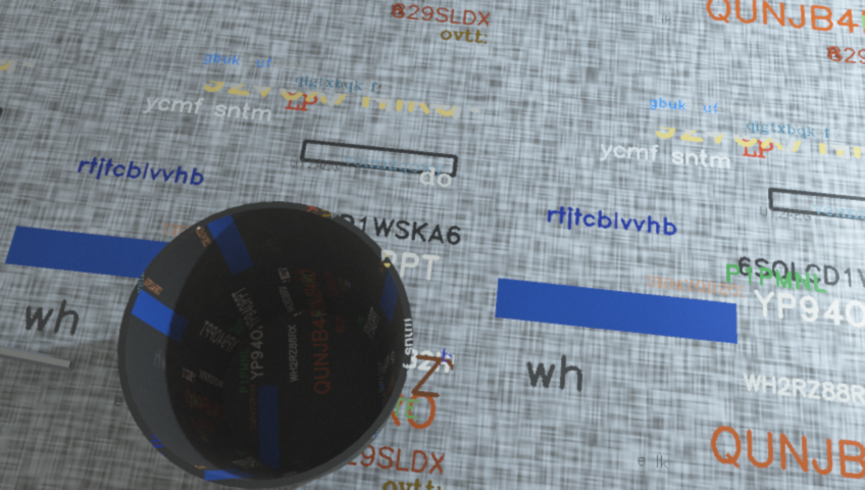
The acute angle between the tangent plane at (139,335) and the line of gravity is 5°.
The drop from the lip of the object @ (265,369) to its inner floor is 89 millimeters.
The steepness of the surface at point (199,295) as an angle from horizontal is 83°.
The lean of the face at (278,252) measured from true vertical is 7°.
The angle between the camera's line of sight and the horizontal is 69°.
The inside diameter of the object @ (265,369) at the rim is 89 millimeters.
